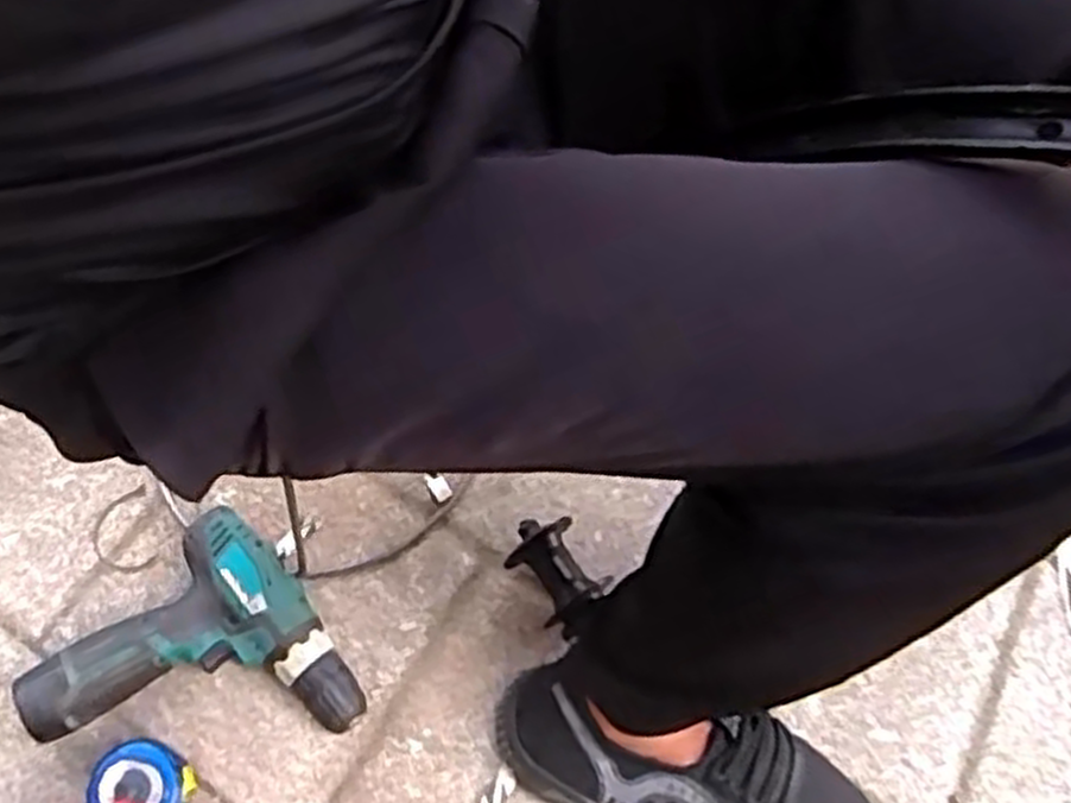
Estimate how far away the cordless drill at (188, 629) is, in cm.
68.5
